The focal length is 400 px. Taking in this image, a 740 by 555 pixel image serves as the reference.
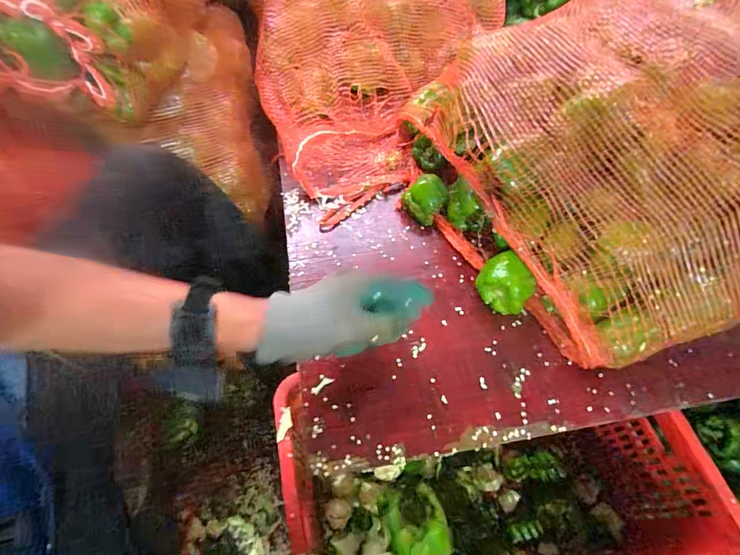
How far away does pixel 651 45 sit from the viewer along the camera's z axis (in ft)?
1.551

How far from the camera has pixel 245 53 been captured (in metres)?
0.699

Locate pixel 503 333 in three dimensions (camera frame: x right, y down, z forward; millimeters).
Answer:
(169, 71, 512)

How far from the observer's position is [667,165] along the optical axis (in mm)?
438

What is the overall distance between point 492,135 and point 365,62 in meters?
0.278

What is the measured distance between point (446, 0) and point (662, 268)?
536 millimetres

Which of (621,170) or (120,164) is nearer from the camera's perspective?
(621,170)

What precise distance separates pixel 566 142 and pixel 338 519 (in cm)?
61.9

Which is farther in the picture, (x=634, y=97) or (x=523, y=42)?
(x=523, y=42)

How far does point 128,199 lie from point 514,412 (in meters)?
0.613

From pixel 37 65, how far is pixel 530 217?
617 mm

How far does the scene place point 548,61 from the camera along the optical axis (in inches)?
20.04

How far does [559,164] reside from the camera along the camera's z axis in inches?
18.76

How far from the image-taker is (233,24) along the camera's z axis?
0.681 metres

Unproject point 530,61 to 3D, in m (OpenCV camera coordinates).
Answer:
(0.208, -0.279, 0.523)

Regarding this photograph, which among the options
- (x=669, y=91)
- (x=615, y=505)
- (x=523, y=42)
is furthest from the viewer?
(x=615, y=505)

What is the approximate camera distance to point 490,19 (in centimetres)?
69.7

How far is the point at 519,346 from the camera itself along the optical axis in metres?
0.504

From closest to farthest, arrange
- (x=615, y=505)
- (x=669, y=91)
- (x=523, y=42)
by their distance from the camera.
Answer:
(x=669, y=91), (x=523, y=42), (x=615, y=505)

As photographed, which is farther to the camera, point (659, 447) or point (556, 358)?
point (659, 447)

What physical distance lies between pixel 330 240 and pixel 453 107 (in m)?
0.253

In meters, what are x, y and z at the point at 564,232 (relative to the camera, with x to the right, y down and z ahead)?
(0.232, -0.053, 0.482)

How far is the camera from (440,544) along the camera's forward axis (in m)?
0.398
